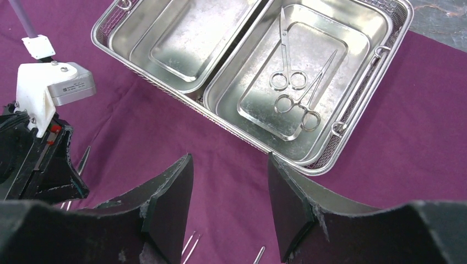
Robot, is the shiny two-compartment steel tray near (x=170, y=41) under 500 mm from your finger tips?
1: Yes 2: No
1
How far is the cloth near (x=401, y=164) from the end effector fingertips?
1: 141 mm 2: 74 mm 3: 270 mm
3
